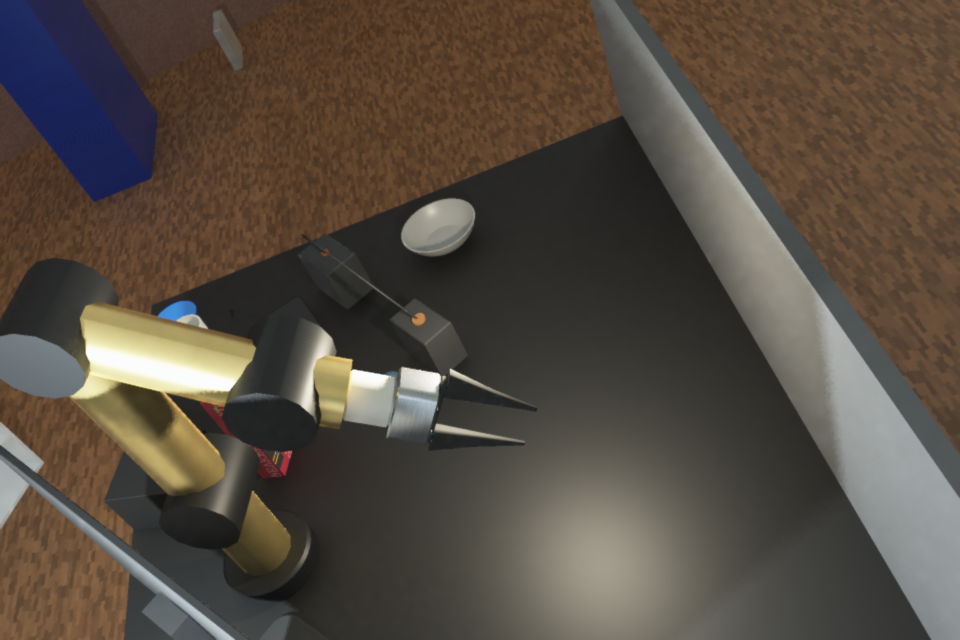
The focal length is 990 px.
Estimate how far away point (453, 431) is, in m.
1.102
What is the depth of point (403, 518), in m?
1.355
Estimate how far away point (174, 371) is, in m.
1.016
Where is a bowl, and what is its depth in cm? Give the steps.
Pixel: (439, 227)
Endpoints: (403, 227), (472, 227)
Span in the image = 472 - 403 = 69 px
Real span: about 12.3 cm
Depth = focal length * real span / span in the image = 990 * 12.3 / 69 = 176.5 cm
